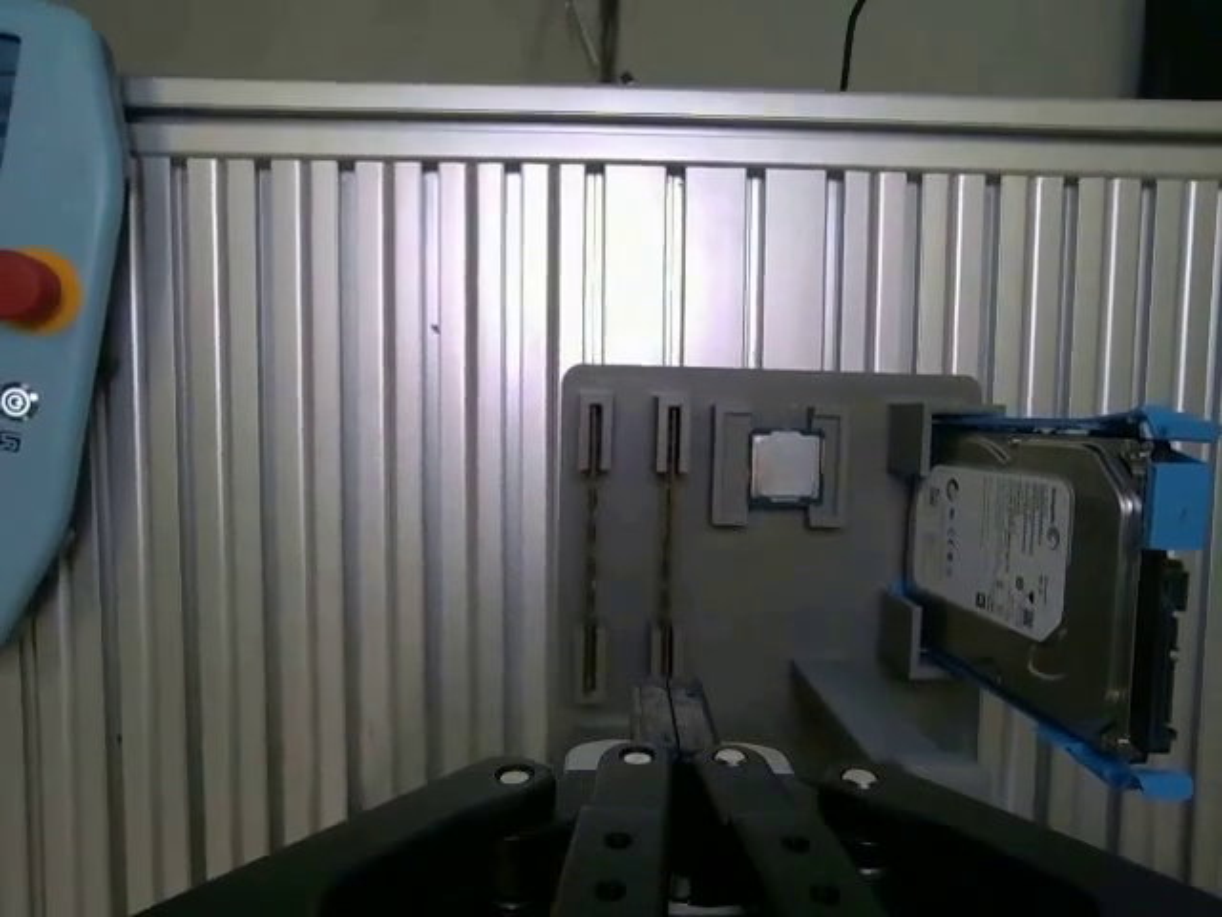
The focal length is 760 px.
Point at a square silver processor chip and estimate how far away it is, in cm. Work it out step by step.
Pixel: (787, 457)
Edge pixels: (786, 430), (786, 505)
Span in pixels = 505 - 430 = 75 px
True span ≈ 3.5 cm
Distance from the camera = focal length * true span / span in pixels = 760 * 3.5 / 75 = 35.5 cm
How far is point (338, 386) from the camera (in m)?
0.367
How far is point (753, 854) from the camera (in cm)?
8.4
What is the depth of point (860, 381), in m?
0.366
